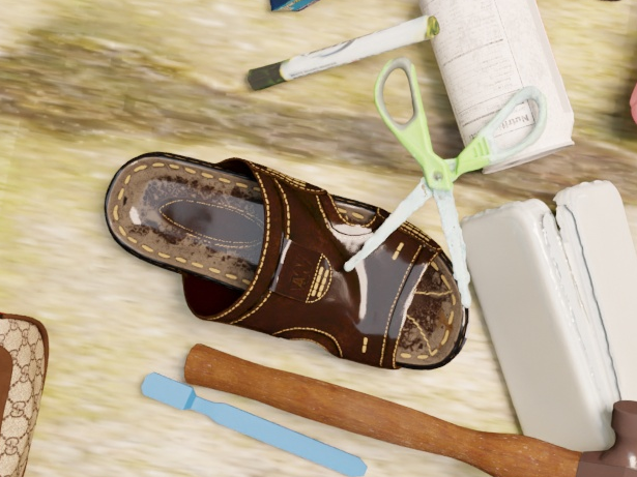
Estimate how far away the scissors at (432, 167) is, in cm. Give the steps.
Edge pixels: (519, 90), (468, 308)
Actual span across the line of sight ≈ 14.5 cm
Apparent span = √((519 − 468)² + (308 − 90)²) = 224 px
Focal length ≈ 950 px
Distance from the camera = focal length × actual span / apparent span = 950 × 14.5 / 224 = 61.5 cm
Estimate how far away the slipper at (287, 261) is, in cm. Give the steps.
Edge pixels: (105, 210), (467, 312)
Actual span across the line of sight ≈ 25.4 cm
Apparent span = √((467 − 105)² + (312 − 210)²) = 376 px
Distance from the camera = focal length × actual span / apparent span = 950 × 25.4 / 376 = 64.2 cm
